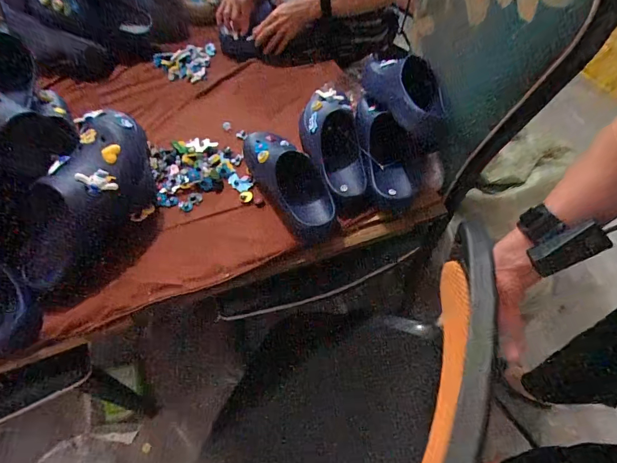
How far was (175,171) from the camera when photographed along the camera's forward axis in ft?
2.407

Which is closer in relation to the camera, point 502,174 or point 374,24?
point 502,174

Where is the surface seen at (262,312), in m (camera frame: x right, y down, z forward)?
(-0.094, 0.166, 0.783)

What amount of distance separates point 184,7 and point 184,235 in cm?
71.0

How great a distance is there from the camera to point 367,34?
1.127 m

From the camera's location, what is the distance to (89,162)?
1.956 feet

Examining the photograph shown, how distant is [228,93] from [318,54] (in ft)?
1.144

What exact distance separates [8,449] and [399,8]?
1581mm

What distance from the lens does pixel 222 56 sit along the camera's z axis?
98.0 centimetres

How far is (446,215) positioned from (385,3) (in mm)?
643

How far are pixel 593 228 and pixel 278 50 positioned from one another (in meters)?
0.865

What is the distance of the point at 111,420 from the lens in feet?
3.298

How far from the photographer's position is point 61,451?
942 mm

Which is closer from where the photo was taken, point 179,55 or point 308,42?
point 179,55

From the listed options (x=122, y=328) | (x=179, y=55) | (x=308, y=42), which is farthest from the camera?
(x=308, y=42)

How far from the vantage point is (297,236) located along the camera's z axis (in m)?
0.640

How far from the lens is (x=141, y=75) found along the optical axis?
31.46 inches

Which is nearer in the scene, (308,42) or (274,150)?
(274,150)

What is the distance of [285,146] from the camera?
2.334 ft

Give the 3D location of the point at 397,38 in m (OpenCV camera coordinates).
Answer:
(0.290, -0.625, 1.238)

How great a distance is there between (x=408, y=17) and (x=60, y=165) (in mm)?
1099

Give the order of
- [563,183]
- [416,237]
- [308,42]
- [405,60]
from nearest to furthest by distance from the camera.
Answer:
[563,183]
[405,60]
[416,237]
[308,42]

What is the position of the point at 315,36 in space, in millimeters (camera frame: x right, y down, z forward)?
(19, -506, 992)
